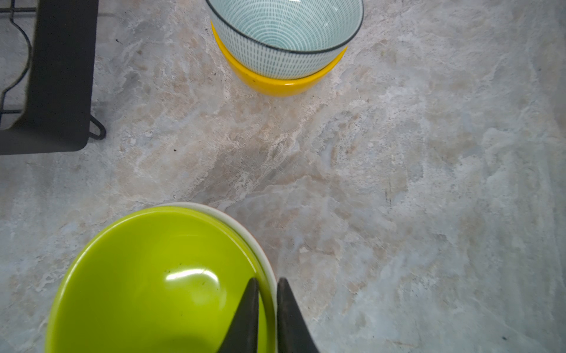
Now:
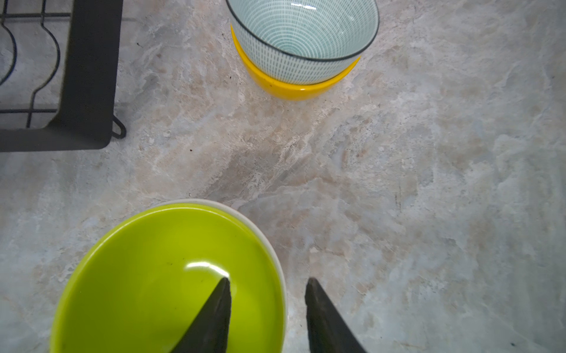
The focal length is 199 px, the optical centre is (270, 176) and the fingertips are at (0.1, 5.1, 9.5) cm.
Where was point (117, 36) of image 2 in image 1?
[92, 32]
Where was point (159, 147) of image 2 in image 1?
[142, 148]
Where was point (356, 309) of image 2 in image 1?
[347, 309]
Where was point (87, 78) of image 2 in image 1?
[57, 76]
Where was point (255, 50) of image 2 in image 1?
[237, 45]
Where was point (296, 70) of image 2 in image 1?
[279, 64]
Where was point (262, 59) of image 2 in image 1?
[245, 54]
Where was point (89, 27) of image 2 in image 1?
[59, 22]
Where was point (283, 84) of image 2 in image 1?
[266, 79]
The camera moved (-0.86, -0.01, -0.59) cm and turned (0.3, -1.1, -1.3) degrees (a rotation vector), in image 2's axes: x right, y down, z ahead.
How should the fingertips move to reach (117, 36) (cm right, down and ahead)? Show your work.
Same point in image 1: (92, 32)
Lens distortion: small
With the camera's turn undone = (92, 32) rotated by (-0.3, 1.1, 1.3) degrees = (103, 32)
Disparity in x = 103 - 117 = -14 px
Pixels from centre = 103 - 270 = -167 px
Depth = (focal length × move right - pixels from centre × move ahead) / disparity = (199 × (-0.86) - (-167) × (-0.59)) / (-14) = (-171.14 - 98.53) / (-14) = -269.67 / (-14) = 19.3 cm
Right of the camera ≈ -14.9 cm
Down from the camera ≈ -12.8 cm
From the fingertips = (right, down, depth) - fingertips = (-14.9, -12.8, 19.3) - (0.1, 5.1, 9.5) = (-15.0, -17.9, 9.8) cm
Between the fingers? no
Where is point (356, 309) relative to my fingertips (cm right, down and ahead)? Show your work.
Same point in image 1: (347, 309)
Lens distortion: small
With the camera's turn undone = (347, 309) rotated by (-0.3, 1.1, 1.3) degrees = (349, 313)
Disparity in x = 349 - 356 = -7 px, too small to triangulate
Depth ≈ 19.2 cm
Right of the camera ≈ 8.3 cm
Down from the camera ≈ 12.1 cm
From the fingertips = (right, down, depth) - fingertips = (8.3, 12.1, 19.2) - (0.1, 5.1, 9.5) = (8.2, 7.0, 9.7) cm
Between the fingers? no
